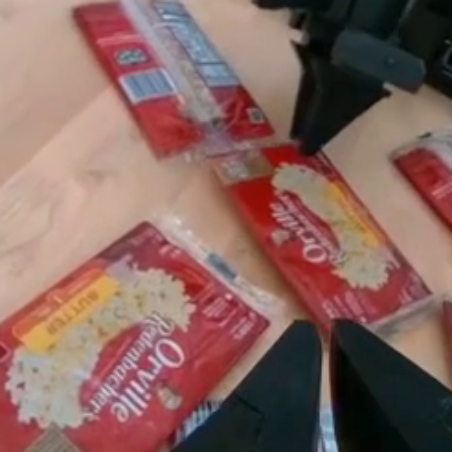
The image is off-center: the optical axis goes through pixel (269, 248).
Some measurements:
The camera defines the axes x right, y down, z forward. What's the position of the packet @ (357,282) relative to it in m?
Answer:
(0.059, 0.022, 0.398)
